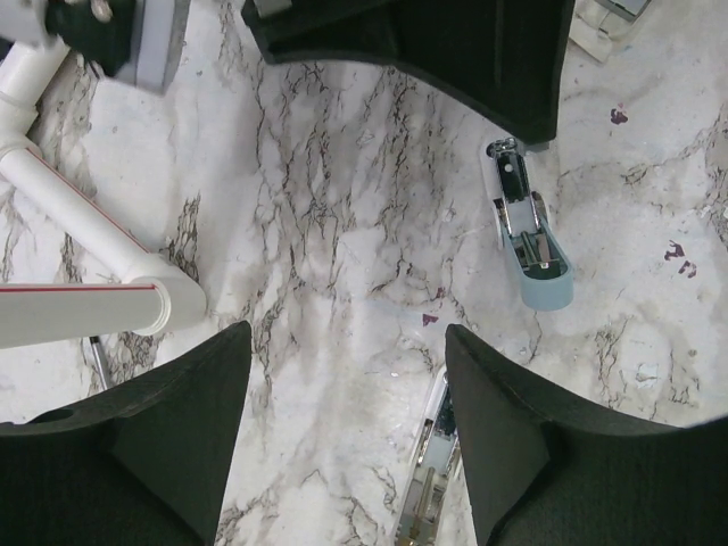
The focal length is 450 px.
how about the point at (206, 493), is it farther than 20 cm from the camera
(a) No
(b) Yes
a
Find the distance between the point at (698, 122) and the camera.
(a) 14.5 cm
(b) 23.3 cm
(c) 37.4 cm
b
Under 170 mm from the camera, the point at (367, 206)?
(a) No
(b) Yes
a
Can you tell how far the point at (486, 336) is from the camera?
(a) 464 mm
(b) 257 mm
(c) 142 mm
b
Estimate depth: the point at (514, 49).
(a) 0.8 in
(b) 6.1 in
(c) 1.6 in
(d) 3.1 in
b
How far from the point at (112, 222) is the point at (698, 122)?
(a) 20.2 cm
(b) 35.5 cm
b
